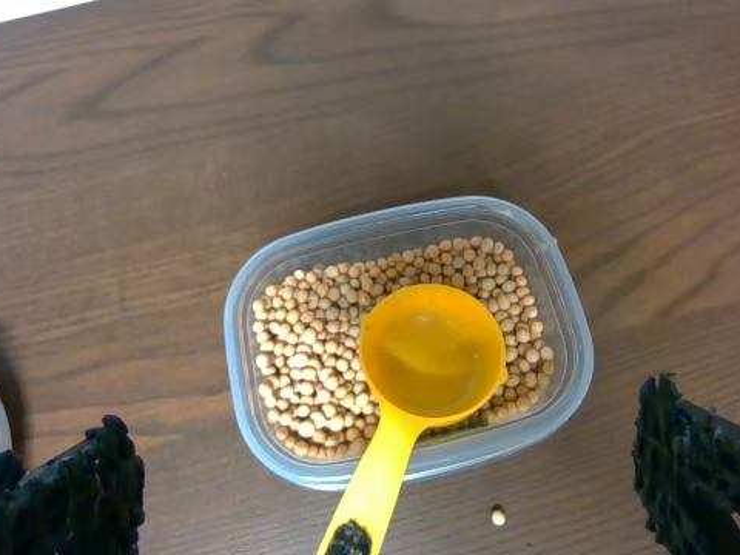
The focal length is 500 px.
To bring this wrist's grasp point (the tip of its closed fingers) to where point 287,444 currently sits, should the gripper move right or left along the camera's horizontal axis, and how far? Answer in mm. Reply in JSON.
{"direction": "left", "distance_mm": 36}

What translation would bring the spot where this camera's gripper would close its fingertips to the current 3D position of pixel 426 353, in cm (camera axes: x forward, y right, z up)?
(13.8, 2.7, -0.1)

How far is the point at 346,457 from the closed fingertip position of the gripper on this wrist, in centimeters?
13.5

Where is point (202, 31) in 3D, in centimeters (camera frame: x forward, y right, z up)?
(38.2, -12.9, 19.0)

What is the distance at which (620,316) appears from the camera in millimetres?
297

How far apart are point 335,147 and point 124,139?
0.152m

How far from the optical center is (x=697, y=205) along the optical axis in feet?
1.045

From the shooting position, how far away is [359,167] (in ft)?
1.106

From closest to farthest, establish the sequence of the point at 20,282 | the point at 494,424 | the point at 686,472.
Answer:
the point at 686,472 → the point at 494,424 → the point at 20,282

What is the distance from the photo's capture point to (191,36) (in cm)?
38.1

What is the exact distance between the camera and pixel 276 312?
9.75 inches

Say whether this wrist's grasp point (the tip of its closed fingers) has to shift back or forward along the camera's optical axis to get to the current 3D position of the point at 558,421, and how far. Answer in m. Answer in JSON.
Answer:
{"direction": "forward", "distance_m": 0.118}

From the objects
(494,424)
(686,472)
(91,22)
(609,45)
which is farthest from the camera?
(91,22)

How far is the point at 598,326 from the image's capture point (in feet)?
0.970

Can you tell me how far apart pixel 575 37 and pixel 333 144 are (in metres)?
0.198

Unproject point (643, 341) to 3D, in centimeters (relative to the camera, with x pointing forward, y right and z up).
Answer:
(29.1, 16.0, -3.7)

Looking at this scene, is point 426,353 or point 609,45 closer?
point 426,353

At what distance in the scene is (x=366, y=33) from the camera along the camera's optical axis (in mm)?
375

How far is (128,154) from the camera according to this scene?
349 mm

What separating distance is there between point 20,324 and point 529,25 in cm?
40.8

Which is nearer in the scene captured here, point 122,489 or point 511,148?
point 122,489

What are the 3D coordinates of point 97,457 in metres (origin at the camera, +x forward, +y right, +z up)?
(0.085, -0.046, -0.031)

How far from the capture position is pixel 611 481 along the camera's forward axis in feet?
0.878

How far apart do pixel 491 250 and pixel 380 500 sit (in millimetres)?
133

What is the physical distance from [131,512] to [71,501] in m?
0.019

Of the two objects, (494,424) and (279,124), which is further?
(279,124)

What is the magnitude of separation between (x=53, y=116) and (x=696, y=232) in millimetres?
450
